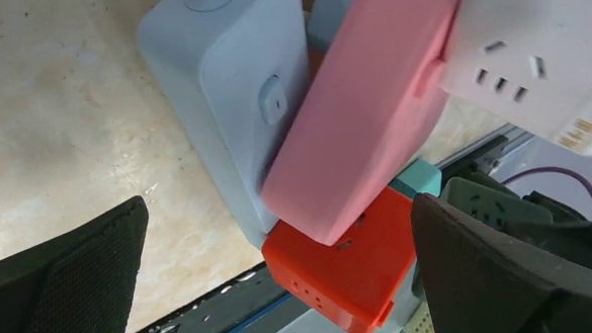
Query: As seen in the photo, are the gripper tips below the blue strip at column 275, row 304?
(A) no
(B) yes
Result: (A) no
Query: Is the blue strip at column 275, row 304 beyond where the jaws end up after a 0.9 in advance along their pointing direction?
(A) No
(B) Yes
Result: (B) Yes
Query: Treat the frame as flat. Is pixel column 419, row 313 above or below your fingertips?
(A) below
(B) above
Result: (A) below
